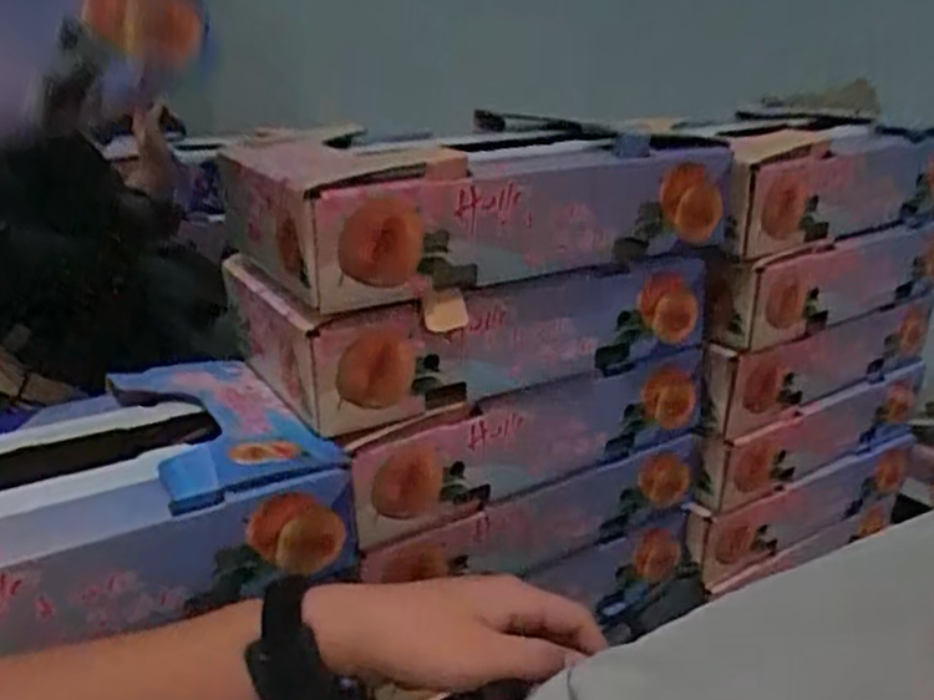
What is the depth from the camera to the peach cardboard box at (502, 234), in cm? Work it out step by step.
Opposite edges: (227, 228), (722, 224)
Physical size across the line of sight ≈ 44.5 cm
Apparent size = √((722 - 227)² + (228 - 224)²) = 495 px
Focal length ≈ 880 px
Depth = focal length × physical size / apparent size = 880 × 44.5 / 495 = 79.1 cm
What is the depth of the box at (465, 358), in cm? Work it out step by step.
Opposite edges: (237, 337), (701, 340)
Physical size across the line of sight ≈ 42.9 cm
Apparent size = √((701 - 237)² + (340 - 337)²) = 464 px
Depth = focal length × physical size / apparent size = 880 × 42.9 / 464 = 81.4 cm
